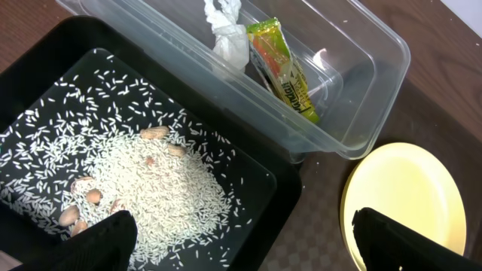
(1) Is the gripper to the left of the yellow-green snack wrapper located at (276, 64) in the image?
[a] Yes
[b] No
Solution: [a] Yes
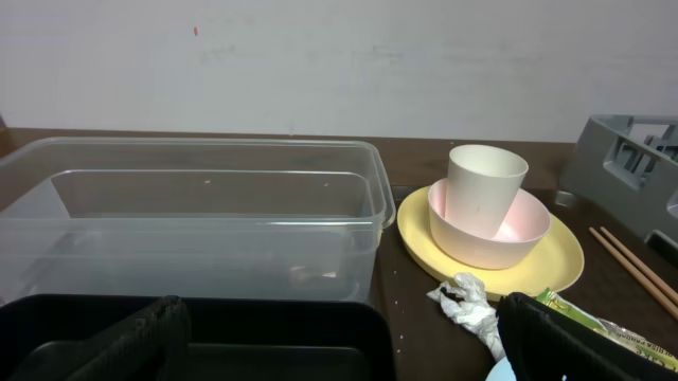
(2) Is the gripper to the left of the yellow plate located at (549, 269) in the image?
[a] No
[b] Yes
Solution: [b] Yes
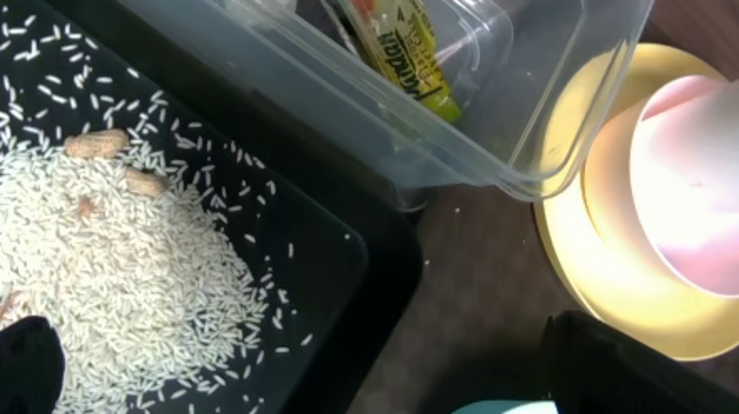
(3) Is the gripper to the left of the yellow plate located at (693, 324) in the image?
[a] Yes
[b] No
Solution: [a] Yes
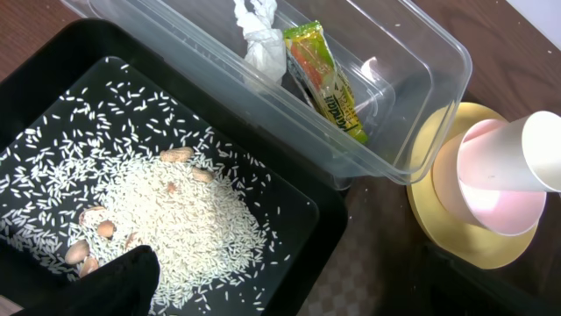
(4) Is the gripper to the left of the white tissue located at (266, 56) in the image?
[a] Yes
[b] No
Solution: [b] No
